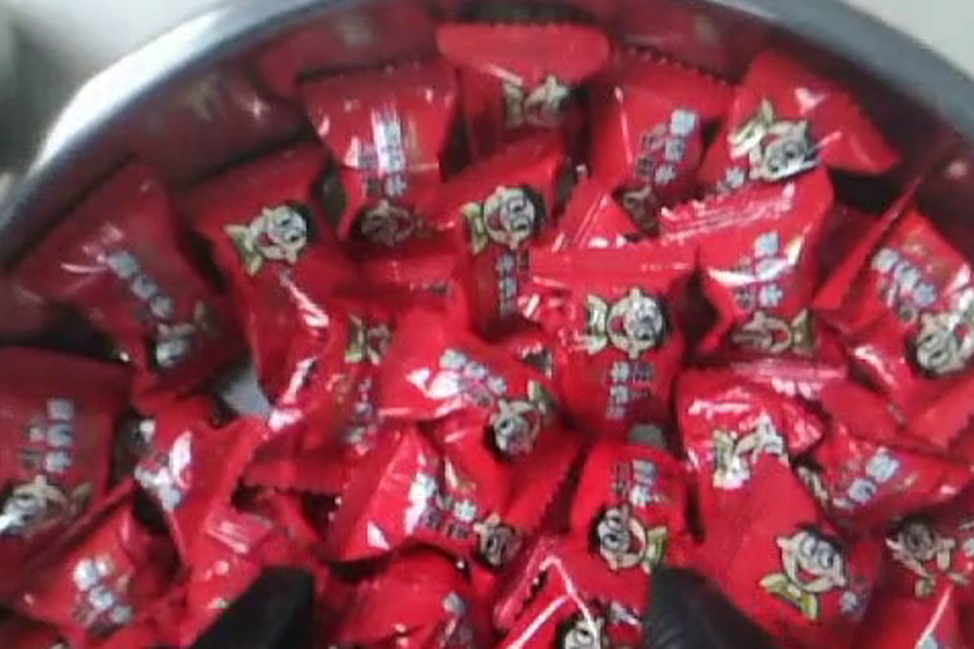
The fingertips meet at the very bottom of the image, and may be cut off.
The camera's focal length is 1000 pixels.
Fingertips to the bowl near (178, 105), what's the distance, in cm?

10.8 centimetres.

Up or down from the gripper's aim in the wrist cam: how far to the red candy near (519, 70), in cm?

5.9 centimetres up.

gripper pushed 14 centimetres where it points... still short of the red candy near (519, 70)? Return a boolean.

False

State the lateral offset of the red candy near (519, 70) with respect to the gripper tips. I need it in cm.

0.7 centimetres right.

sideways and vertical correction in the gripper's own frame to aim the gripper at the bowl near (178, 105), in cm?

5.2 centimetres left / 5.4 centimetres up.

